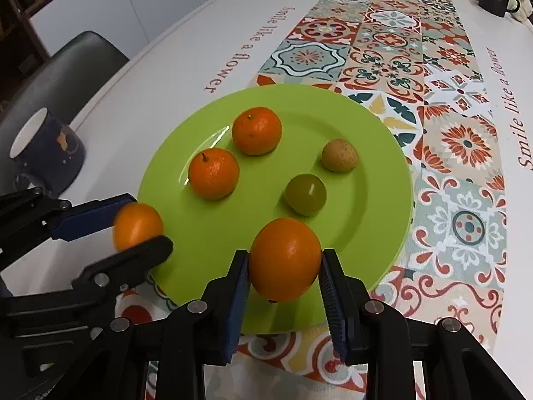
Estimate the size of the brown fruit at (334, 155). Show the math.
True size ≈ 2.7 cm
Edges: (321, 155), (357, 155)
Size in the image = 357 - 321 = 36 px
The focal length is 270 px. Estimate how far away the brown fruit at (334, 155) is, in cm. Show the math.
Depth = focal length · true size / size in the image = 270 · 2.7 / 36 = 20.2 cm
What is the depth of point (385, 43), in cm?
32.0
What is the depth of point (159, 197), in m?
0.21
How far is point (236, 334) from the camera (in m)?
0.08
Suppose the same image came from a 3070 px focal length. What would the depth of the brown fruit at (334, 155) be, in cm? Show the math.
Depth = focal length · true size / size in the image = 3070 · 2.7 / 36 = 230.2 cm
